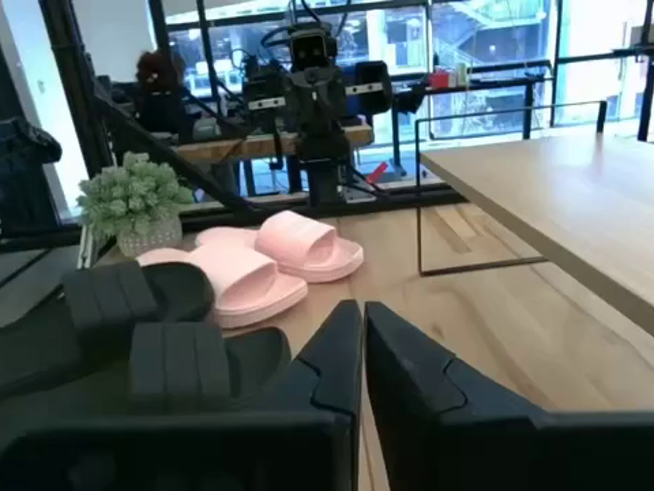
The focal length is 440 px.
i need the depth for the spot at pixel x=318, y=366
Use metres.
About 0.071 m.

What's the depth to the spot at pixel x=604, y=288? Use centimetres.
About 19.2 cm.

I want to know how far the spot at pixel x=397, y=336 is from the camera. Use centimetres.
About 8.3 cm.

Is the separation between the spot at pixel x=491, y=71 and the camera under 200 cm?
Nope.

